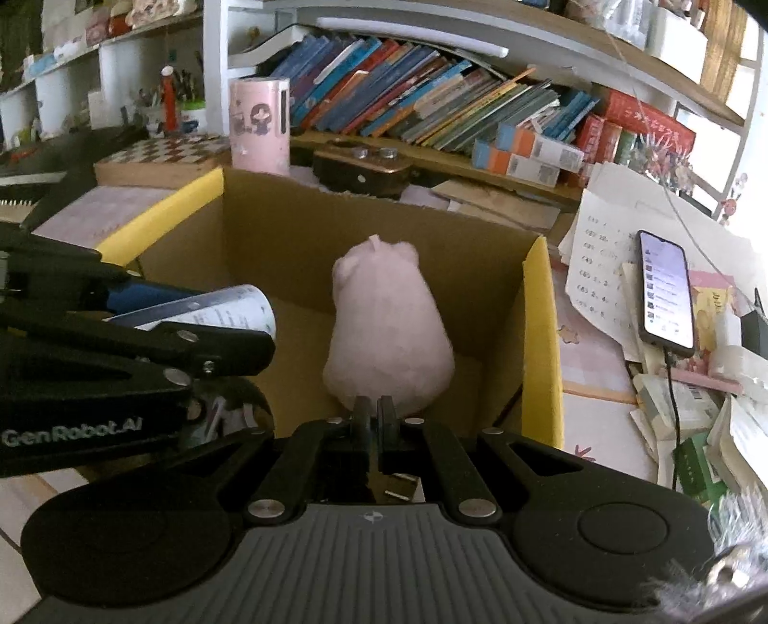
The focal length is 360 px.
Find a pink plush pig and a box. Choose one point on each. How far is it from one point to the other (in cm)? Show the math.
Pink plush pig: at (389, 336), depth ≈ 19.0 cm
Box: at (540, 336), depth ≈ 14.4 cm
Offset in the image plane ≈ 6.4 cm
Depth offset = 19.0 − 14.4 = 4.6 cm
Straight-line distance = √(offset in the image plane² + depth offset²) = √(6.4² + 4.6²) = 7.9 cm
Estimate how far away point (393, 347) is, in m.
0.190
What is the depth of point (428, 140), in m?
0.565
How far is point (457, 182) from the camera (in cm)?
53.4
